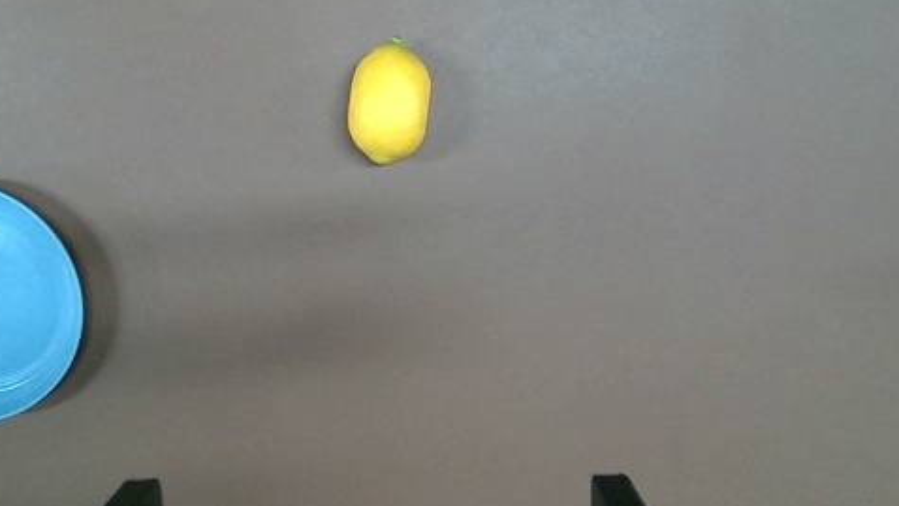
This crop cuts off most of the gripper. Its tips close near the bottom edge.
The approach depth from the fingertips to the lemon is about 360 mm.
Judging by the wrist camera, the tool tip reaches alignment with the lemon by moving up.
